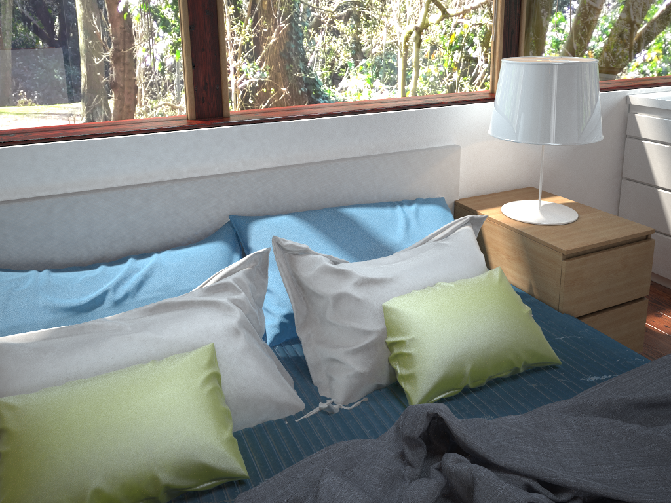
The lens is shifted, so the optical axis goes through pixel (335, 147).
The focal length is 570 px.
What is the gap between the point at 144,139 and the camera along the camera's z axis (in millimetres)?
1836

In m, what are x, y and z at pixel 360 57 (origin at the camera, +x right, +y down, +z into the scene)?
(0.10, -0.36, 2.26)

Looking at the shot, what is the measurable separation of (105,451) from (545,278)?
56.5 inches

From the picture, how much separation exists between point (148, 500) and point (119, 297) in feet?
1.91

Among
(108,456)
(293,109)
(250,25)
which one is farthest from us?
(293,109)

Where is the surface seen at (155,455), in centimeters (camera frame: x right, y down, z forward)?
(-35, 61, 113)

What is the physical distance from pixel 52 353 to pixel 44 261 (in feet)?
1.63

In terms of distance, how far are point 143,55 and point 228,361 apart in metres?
1.05

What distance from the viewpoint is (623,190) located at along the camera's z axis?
2.82 metres

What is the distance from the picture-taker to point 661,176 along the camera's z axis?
8.61 ft

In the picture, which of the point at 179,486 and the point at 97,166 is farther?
the point at 97,166

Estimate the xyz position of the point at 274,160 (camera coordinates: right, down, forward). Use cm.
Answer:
(-22, 5, 204)

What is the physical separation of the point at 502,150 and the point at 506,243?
20.2 inches

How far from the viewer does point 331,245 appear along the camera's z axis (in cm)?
190

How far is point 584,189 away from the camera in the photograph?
2.74 metres

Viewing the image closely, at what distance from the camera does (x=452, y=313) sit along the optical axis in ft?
4.96

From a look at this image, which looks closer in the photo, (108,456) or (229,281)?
(108,456)

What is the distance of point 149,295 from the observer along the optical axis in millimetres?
1605

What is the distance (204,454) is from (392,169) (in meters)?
1.28

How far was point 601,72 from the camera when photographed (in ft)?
9.31

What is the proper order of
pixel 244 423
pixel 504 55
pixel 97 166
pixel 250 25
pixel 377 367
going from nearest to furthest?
1. pixel 244 423
2. pixel 377 367
3. pixel 97 166
4. pixel 250 25
5. pixel 504 55

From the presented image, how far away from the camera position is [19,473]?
1075mm

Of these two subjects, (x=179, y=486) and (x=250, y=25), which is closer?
(x=179, y=486)
